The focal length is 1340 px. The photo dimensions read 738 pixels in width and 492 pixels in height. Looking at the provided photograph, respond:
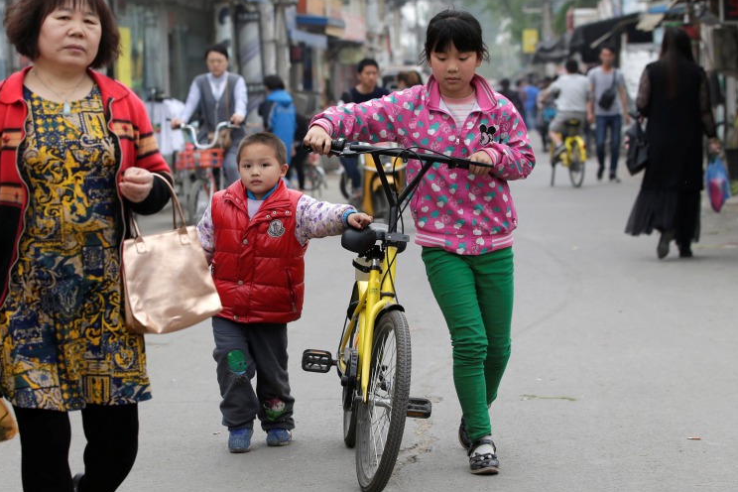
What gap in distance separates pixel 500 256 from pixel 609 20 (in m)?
24.4

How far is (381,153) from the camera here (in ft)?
16.1

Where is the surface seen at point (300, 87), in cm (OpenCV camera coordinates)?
(-201, -461, 3889)

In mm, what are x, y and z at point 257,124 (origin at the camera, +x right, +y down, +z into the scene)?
(-1373, -1496, 16425)

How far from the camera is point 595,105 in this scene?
2071 centimetres

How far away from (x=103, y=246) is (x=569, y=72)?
19.3 meters

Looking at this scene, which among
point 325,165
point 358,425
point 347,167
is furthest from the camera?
point 325,165

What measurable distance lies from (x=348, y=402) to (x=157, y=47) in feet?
56.5

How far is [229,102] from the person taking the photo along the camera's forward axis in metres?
14.0

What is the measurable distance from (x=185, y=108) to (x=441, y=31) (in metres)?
8.88

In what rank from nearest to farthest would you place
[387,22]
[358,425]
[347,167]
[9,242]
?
[9,242] → [358,425] → [347,167] → [387,22]

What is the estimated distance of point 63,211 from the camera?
3.72 meters

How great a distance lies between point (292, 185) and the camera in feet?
69.4

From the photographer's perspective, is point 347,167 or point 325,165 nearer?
point 347,167

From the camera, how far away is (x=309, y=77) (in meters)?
42.1

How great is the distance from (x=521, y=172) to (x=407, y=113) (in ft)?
1.68

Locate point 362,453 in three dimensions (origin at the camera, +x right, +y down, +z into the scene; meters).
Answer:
(-0.02, 0.78, 5.03)

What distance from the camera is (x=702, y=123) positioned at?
1143 centimetres

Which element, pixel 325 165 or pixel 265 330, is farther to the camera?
pixel 325 165

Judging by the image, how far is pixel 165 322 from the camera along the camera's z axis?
12.5 feet

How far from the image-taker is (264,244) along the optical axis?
5.55 m

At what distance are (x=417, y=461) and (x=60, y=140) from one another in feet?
7.79

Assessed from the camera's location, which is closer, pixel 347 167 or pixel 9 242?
pixel 9 242
